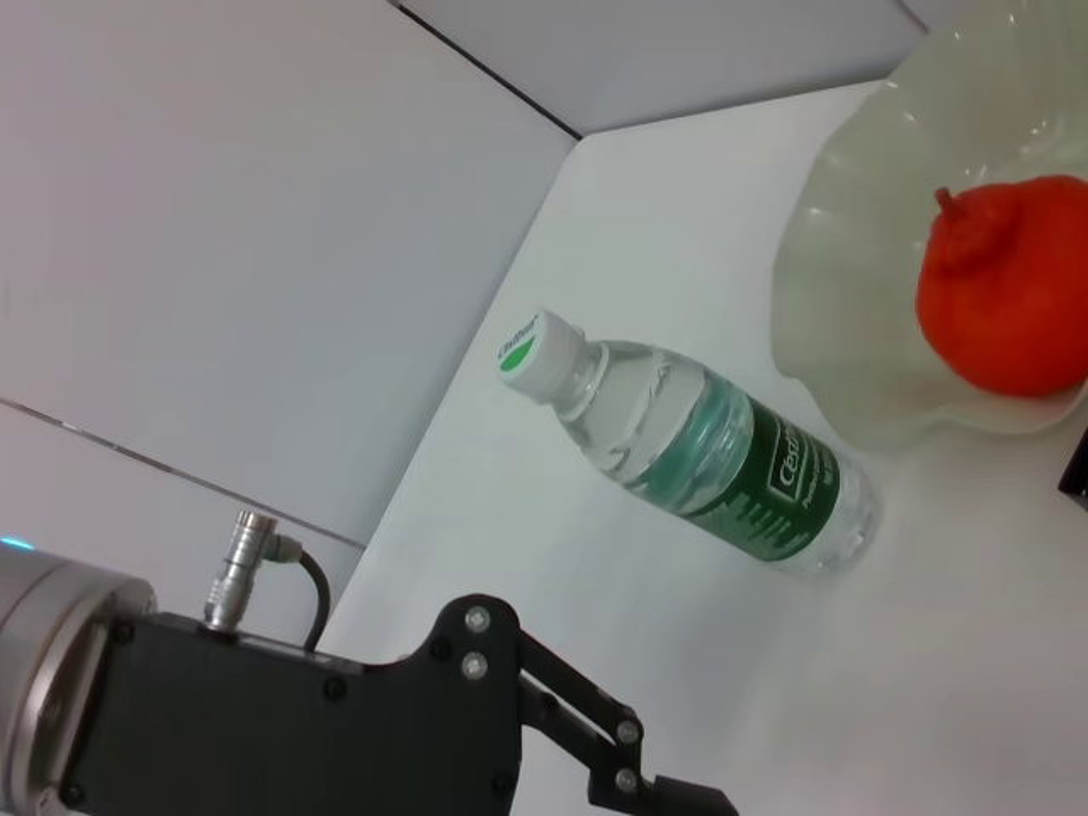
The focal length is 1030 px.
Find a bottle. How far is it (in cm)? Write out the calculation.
Position in the image: (658, 424)
Edges: (651, 502), (724, 377)
Apparent size = sqrt((724 - 651)^2 + (502 - 377)^2) = 145 px
Actual size: about 5.7 cm
Depth = focal length * actual size / apparent size = 1030 * 5.7 / 145 = 40.5 cm
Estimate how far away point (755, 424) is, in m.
0.41
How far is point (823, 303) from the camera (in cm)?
46.7
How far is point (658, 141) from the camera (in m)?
0.77
